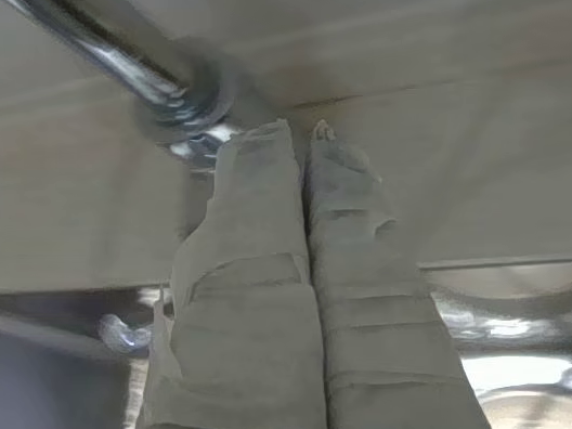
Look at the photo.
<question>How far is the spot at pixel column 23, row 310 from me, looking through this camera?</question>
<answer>462 mm</answer>
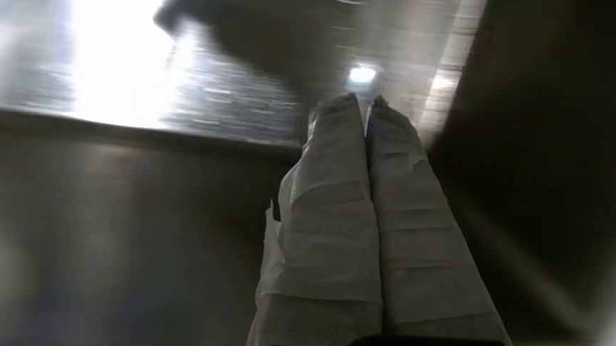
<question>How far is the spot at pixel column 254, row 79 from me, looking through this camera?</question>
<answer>367 mm</answer>
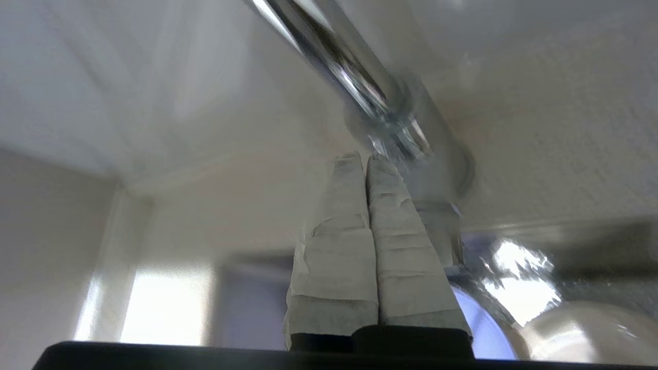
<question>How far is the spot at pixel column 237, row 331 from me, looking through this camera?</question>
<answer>374 mm</answer>
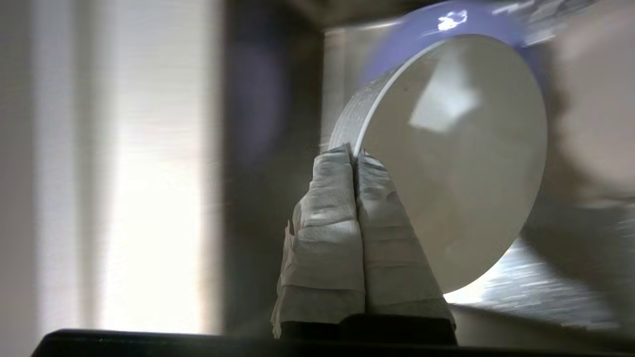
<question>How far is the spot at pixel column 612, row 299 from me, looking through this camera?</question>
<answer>339 mm</answer>
